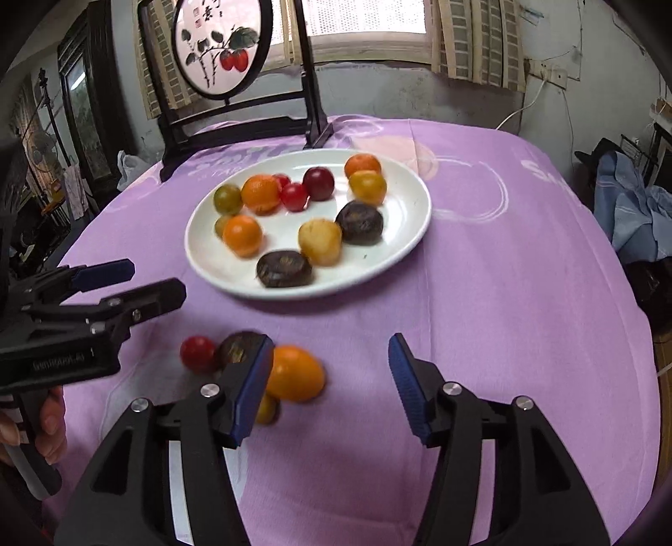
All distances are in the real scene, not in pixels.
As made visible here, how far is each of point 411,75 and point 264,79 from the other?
0.591 meters

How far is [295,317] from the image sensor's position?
197 mm

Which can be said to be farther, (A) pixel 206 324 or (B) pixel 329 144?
(B) pixel 329 144

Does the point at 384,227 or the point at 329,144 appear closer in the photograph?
the point at 384,227

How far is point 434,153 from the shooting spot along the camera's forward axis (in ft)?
1.088

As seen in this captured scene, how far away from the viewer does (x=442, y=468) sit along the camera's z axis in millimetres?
46

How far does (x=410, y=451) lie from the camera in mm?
122

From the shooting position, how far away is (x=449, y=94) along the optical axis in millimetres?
730

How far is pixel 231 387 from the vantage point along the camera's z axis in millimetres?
79

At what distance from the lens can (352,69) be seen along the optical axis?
75.2 cm

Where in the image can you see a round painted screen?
(222, 46)

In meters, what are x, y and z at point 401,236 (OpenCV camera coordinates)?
(0.062, -0.035, 0.228)

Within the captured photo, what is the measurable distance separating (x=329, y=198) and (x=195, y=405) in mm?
265

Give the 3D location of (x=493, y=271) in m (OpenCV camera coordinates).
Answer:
(0.138, -0.003, 0.193)

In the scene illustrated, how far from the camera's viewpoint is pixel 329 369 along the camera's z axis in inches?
6.56

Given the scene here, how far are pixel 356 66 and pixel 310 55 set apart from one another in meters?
0.636

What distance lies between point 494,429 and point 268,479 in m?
0.132

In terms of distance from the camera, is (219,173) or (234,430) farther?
(219,173)

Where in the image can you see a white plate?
(411, 218)
